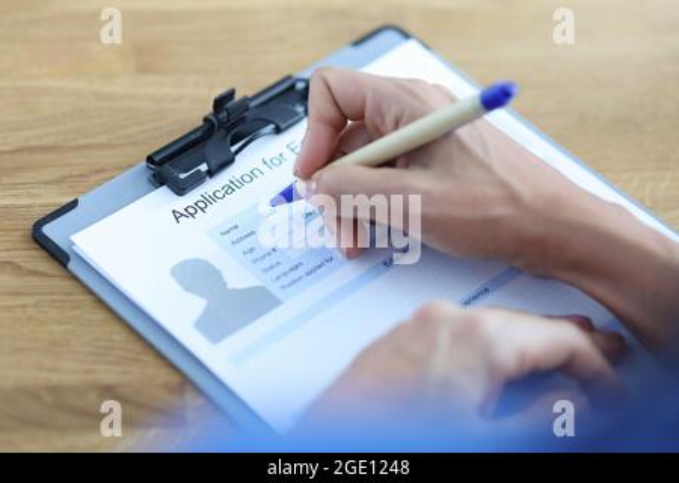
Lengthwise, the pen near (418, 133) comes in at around 13.7 cm.
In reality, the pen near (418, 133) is 1.2 cm wide.
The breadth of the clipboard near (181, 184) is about 22.4 cm.
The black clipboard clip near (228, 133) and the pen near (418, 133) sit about 14.0 cm from each other.
